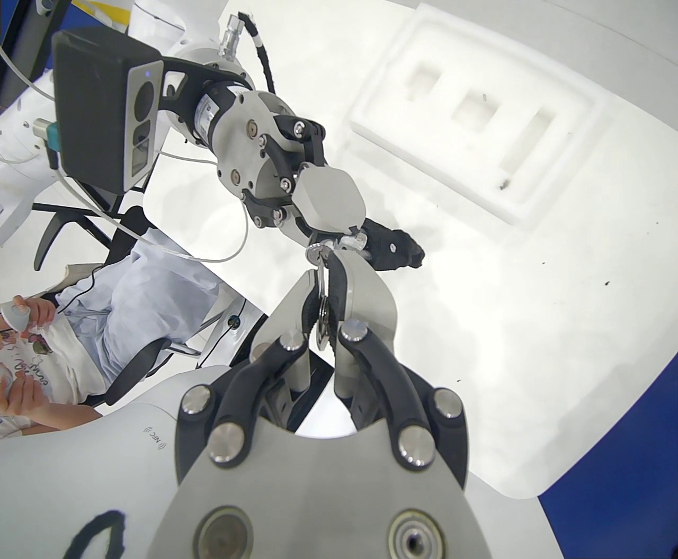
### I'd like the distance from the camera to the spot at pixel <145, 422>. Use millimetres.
About 346 mm.

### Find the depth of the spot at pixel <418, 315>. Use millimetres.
427 mm from the camera.

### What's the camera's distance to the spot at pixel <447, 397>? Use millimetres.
71 mm, roughly.

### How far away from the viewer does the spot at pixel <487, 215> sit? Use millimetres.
Depth: 385 mm.

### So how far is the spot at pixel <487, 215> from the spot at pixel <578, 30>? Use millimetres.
About 439 mm.

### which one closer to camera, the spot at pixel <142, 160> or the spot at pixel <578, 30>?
The spot at pixel <142, 160>, by the look of it.

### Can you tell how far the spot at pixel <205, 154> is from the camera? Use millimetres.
I'd say 536 mm.

